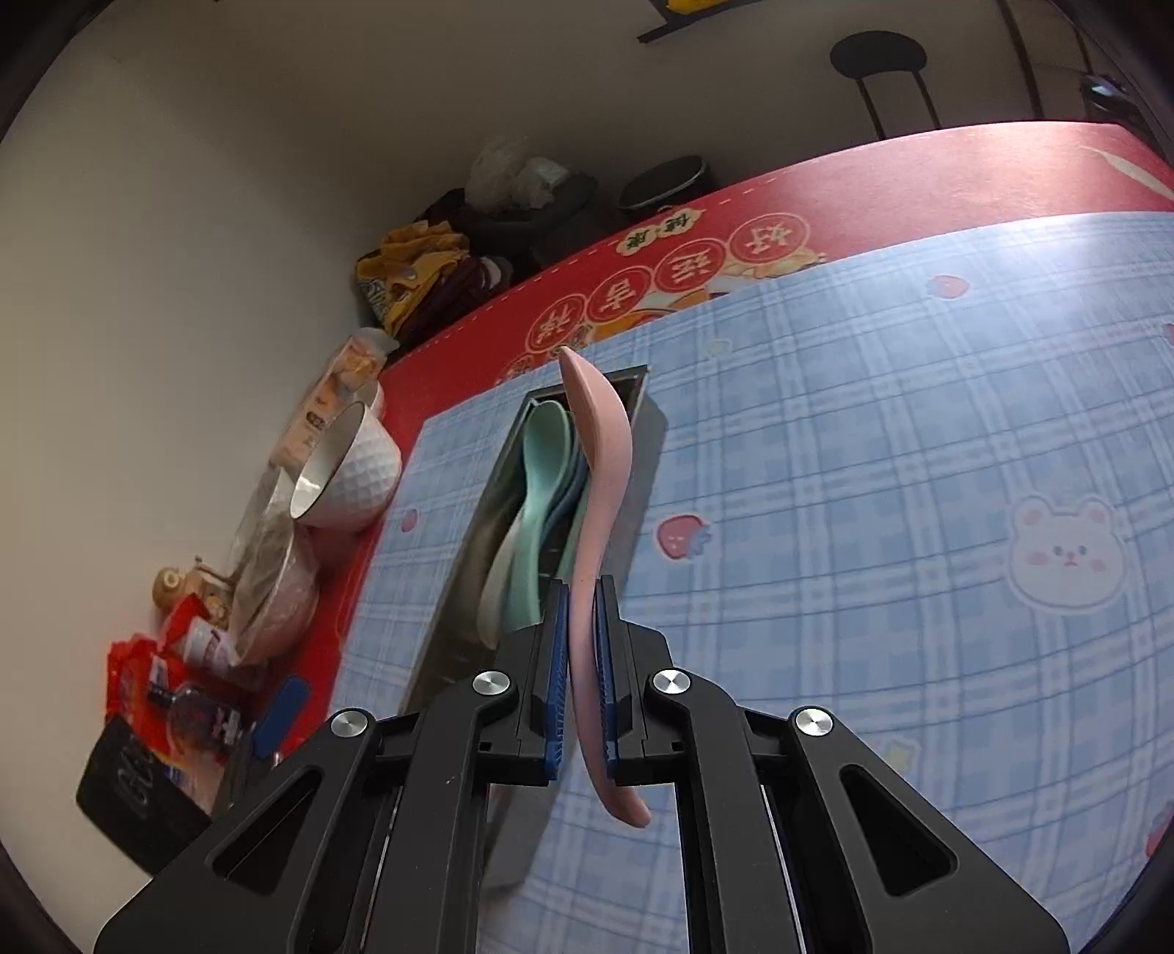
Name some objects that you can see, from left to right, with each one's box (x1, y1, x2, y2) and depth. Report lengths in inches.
white bowl: [290, 401, 401, 532]; 15.5 in
yellow cloth: [355, 221, 468, 337]; 33.4 in
gray utensil tray: [401, 365, 667, 889]; 9.3 in
white plastic bag: [465, 134, 528, 214]; 31.3 in
mint green spoon: [503, 401, 573, 632]; 10.7 in
white plastic bag: [511, 157, 570, 209]; 32.8 in
black trash can: [617, 156, 718, 222]; 32.0 in

